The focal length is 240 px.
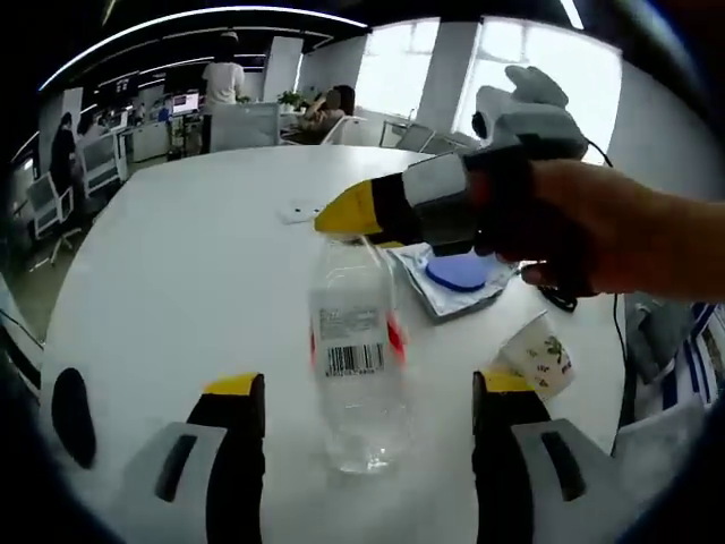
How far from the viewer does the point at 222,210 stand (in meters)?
0.358

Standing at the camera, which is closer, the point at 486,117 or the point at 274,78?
the point at 486,117

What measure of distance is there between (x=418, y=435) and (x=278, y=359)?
5.29 inches

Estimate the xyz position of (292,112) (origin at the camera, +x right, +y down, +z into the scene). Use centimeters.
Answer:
(-108.1, -224.3, 274.0)

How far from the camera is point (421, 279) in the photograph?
0.994ft

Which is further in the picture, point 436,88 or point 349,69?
point 349,69

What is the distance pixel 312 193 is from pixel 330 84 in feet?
17.601

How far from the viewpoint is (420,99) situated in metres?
2.573

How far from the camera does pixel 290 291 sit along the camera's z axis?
252 millimetres

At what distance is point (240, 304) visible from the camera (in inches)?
8.75

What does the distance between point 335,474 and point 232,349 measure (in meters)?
0.137

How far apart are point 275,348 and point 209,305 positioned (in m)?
0.093

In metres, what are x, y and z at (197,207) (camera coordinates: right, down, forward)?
(-0.318, -0.116, 0.350)

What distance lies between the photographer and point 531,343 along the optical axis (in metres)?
0.187

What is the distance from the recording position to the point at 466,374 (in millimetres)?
207

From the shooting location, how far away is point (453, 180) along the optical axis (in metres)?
0.097

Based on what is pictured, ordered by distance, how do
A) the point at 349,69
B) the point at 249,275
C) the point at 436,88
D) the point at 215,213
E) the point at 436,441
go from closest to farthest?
the point at 436,441
the point at 249,275
the point at 215,213
the point at 436,88
the point at 349,69
